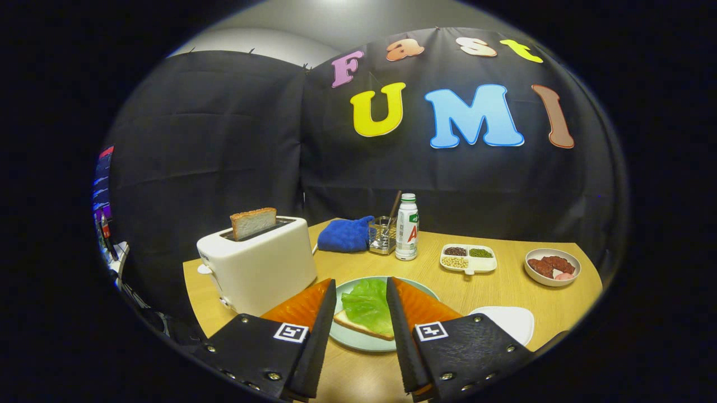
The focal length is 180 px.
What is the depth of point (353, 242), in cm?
54.9
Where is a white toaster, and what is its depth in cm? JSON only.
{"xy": [261, 268], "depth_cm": 23.8}
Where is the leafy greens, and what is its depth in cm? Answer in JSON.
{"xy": [367, 305], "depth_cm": 24.0}
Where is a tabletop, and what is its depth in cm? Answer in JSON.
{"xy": [493, 288], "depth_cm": 29.1}
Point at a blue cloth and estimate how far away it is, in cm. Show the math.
Position in the image: (345, 234)
Opposite edges: (317, 239), (369, 233)
Span in pixels = √((369 − 317)² + (239 − 233)²) = 52 px
True span ≈ 16.6 cm
Depth = focal length × true span / span in pixels = 180 × 16.6 / 52 = 57.5 cm
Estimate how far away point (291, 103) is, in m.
1.014
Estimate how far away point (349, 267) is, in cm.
47.1
